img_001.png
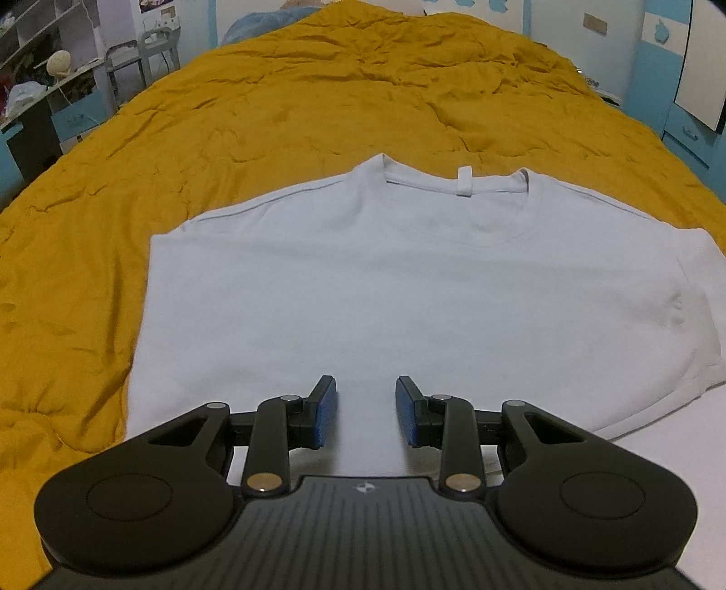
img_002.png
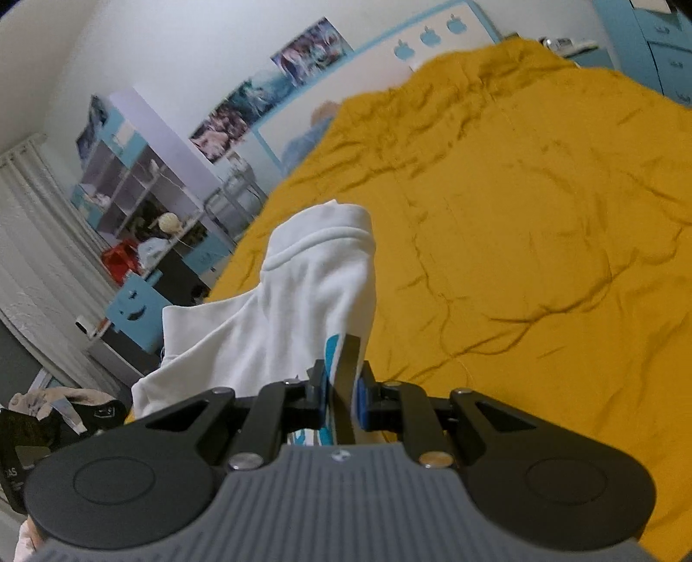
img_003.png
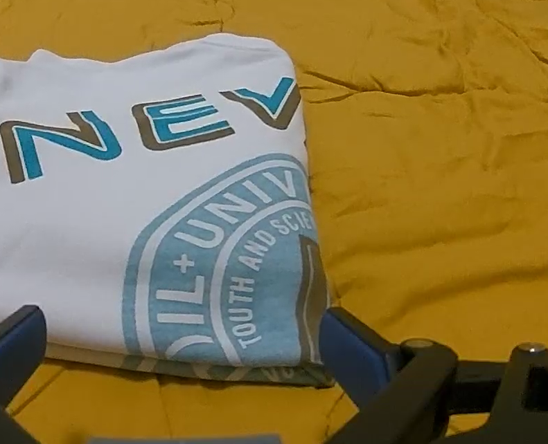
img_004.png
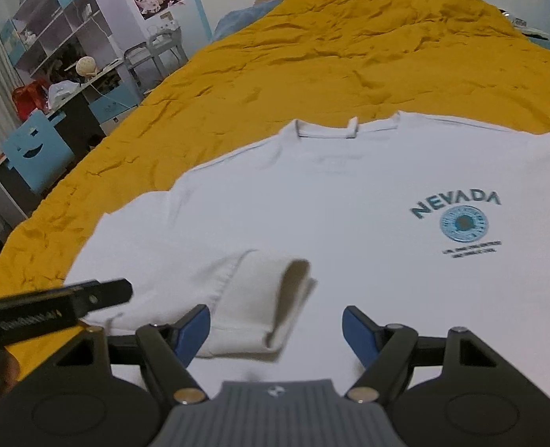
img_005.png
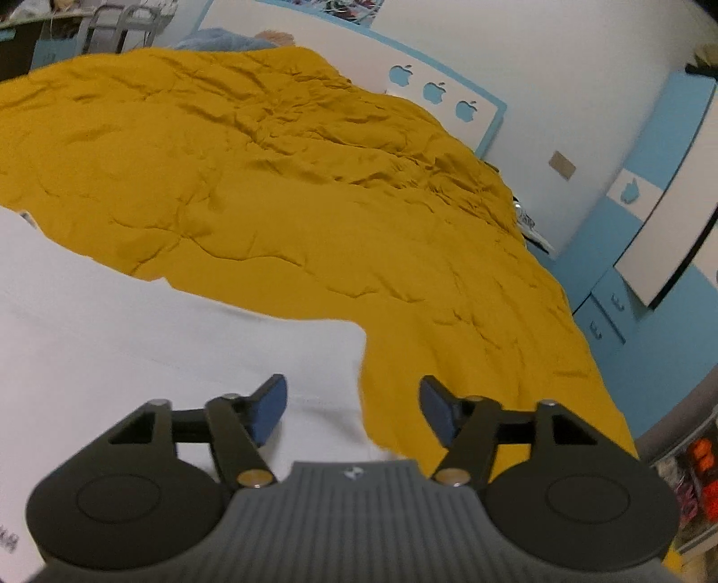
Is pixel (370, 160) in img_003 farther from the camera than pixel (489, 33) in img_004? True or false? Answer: False
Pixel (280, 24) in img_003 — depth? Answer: ~52.7 cm
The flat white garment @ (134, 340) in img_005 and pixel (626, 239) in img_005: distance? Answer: ~176.4 cm
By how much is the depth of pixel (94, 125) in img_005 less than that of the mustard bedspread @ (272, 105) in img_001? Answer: 18.5 cm
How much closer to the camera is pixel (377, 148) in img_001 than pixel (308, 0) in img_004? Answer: 65.2 cm
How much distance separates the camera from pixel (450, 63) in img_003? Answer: ~47.6 cm
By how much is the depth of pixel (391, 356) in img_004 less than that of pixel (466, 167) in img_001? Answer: 22.7 cm
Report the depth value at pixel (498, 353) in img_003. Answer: ~24.1 cm
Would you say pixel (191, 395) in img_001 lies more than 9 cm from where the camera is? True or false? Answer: True
